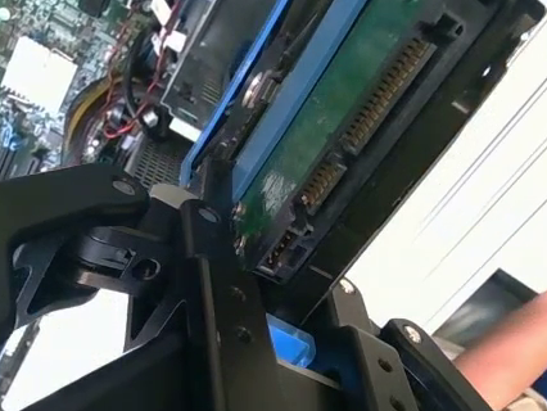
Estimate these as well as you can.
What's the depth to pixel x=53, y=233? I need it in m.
0.088 m
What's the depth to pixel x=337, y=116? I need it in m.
0.111 m
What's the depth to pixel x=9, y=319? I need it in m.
0.066 m
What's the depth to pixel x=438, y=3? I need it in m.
0.096 m
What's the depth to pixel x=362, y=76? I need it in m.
0.108 m
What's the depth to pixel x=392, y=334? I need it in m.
0.119 m
